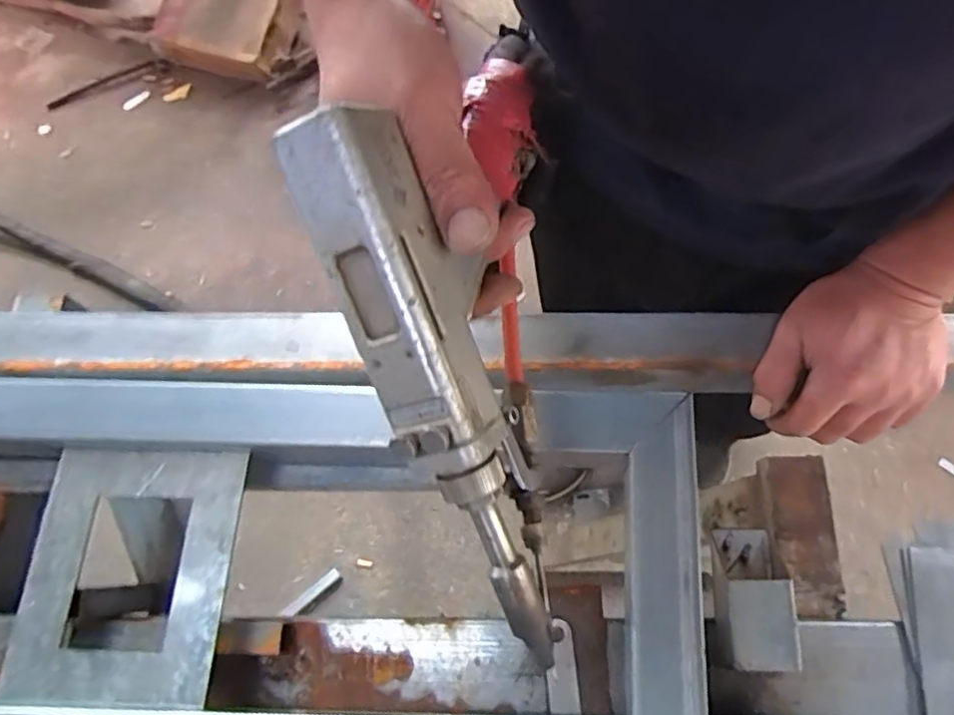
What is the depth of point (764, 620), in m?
0.374
